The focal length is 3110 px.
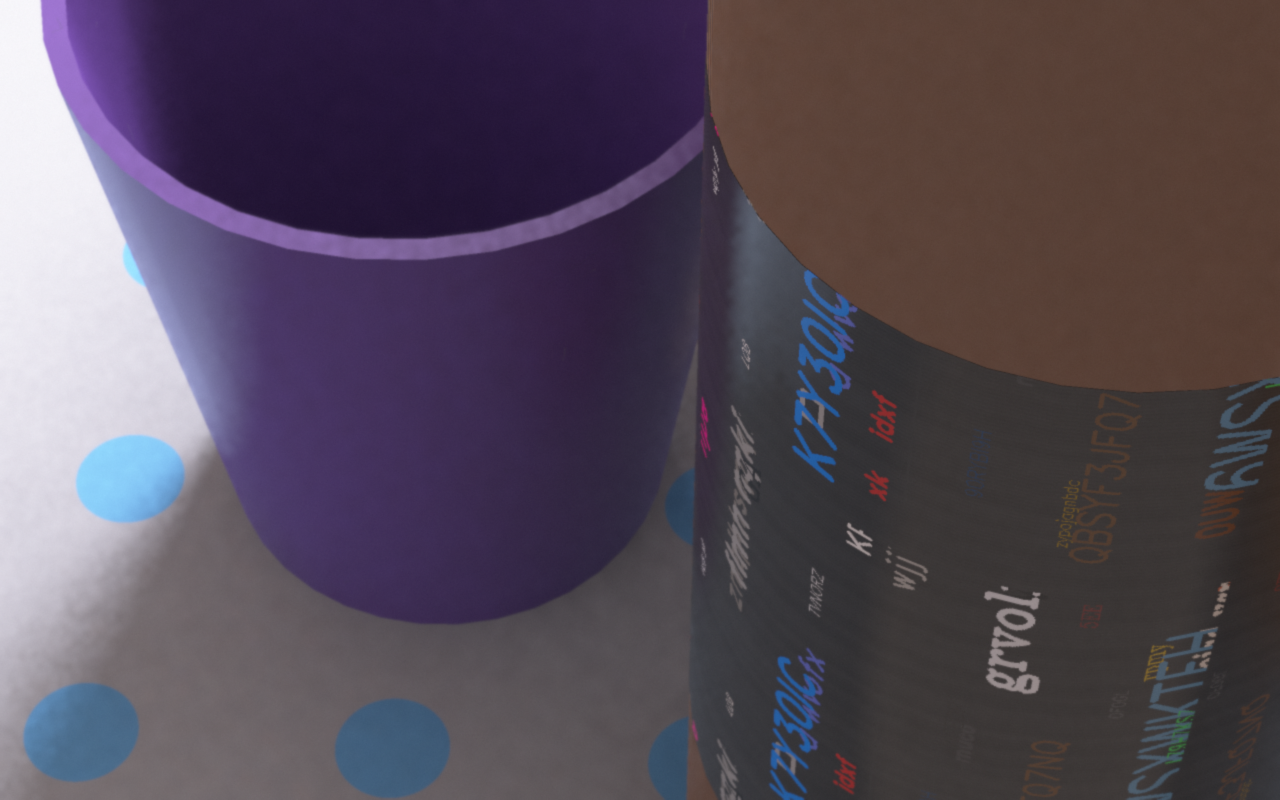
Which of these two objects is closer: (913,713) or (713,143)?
(713,143)

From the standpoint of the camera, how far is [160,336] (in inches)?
18.26

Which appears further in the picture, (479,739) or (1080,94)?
(479,739)

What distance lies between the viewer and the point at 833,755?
33.4cm

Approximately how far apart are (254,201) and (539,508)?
0.215 ft

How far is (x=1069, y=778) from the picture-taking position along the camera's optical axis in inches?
12.66

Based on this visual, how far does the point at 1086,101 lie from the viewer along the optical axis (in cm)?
24.2

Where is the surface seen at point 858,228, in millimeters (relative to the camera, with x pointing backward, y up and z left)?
(-267, 15, -19)

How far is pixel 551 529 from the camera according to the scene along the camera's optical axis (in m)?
0.42

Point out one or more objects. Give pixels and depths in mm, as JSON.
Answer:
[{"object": "cup", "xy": [413, 356], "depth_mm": 368}]

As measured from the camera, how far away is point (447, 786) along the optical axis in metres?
0.42

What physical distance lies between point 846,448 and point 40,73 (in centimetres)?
24.2

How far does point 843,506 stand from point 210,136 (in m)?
0.15

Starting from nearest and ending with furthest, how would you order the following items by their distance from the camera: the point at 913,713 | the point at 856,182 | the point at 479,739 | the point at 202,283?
1. the point at 856,182
2. the point at 913,713
3. the point at 202,283
4. the point at 479,739

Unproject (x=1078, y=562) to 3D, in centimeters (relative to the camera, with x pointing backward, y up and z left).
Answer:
(-29.0, -1.5, -4.1)

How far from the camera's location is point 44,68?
0.50 metres

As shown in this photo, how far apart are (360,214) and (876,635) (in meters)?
0.16

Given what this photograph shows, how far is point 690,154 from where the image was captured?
14.11 inches
